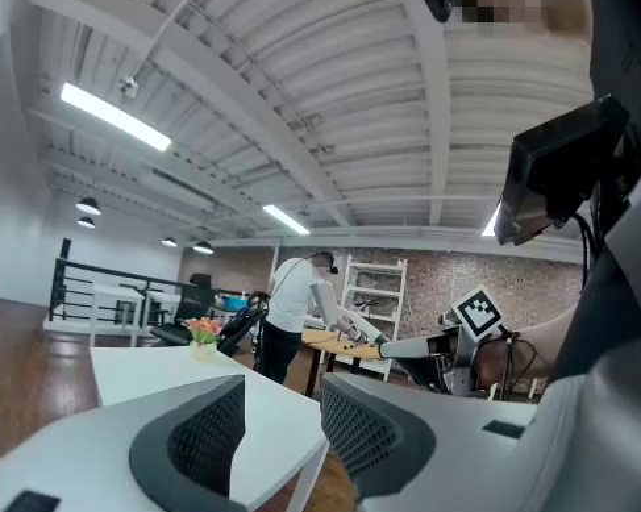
Looking through the camera, point <304, 179> is about 2.7 meters away.
The range from the camera to point <112, 263> is 3.2 meters.
Looking at point <209, 267> and point <341, 175>, the camera sits closer to point <341, 175>.
The camera is separated from point <223, 219> by 4.4 meters.
The camera is separated from point <157, 182> by 2.8 meters.
A string stretched from point <157, 182> to point <209, 267> would measure 3.1 meters.
